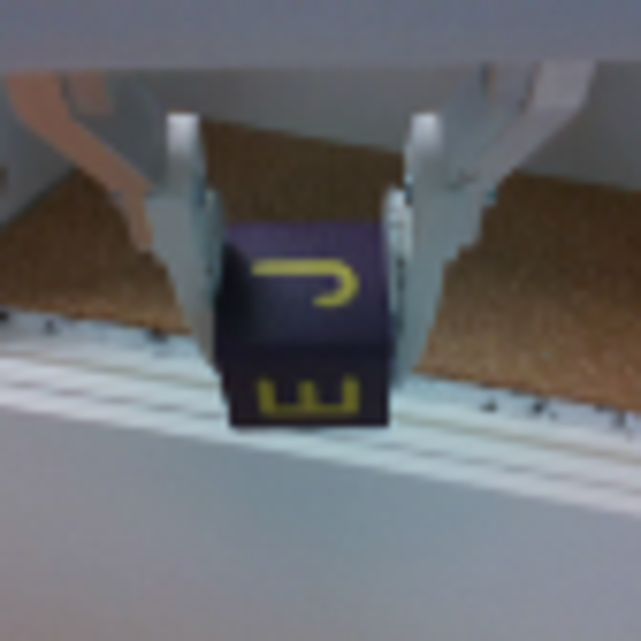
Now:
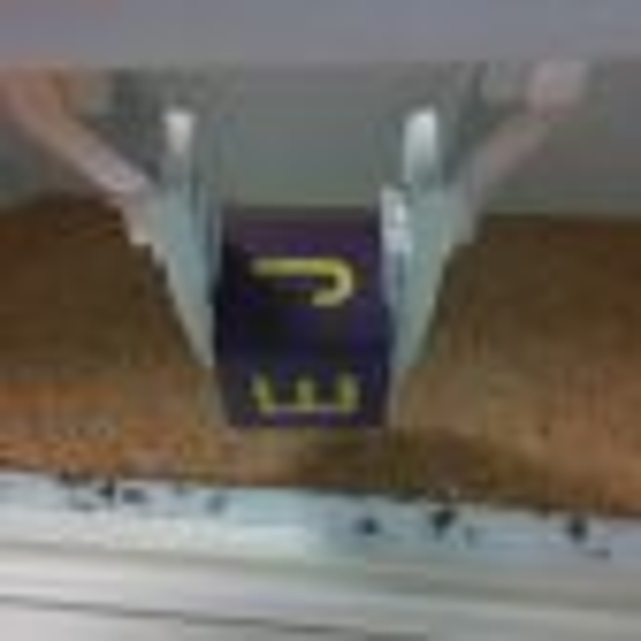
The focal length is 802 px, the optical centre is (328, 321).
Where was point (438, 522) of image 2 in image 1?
[536, 407]
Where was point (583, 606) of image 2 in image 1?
[622, 457]
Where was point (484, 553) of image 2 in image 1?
[562, 426]
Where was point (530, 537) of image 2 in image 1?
[588, 420]
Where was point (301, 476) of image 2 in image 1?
[456, 374]
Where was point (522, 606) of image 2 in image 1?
[589, 455]
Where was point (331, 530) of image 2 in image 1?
[471, 407]
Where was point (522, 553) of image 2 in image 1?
[584, 428]
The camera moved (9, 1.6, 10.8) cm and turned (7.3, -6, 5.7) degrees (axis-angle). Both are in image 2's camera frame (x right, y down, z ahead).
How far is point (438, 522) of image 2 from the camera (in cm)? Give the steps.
Same point in image 1: (536, 407)
Lens distortion: small
Without the rotation = (536, 407) rotated by (-7.3, 6, -5.7) degrees = (647, 490)
Shift in x = 647 - 438 = 209 px
Pixels from centre = 647 - 328 = 319 px
Depth = (focal length * move right - pixels from centre * move ahead) / shift = (802 * 9 - 319 * 10.8) / 209 = (7218 - 3445.2) / 209 = 3772.8 / 209 = 18.1 cm
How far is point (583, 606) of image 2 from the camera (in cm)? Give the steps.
Same point in image 1: (622, 457)
Lens distortion: small
Without the rotation = (622, 457) rotated by (-7.3, 6, -5.7) degrees = (750, 537)
Shift in x = 750 - 583 = 167 px
Pixels from centre = 750 - 328 = 422 px
Depth = (focal length * move right - pixels from centre * move ahead) / shift = (802 * 9 - 422 * 10.8) / 167 = (7218 - 4557.6) / 167 = 2660.4 / 167 = 15.9 cm
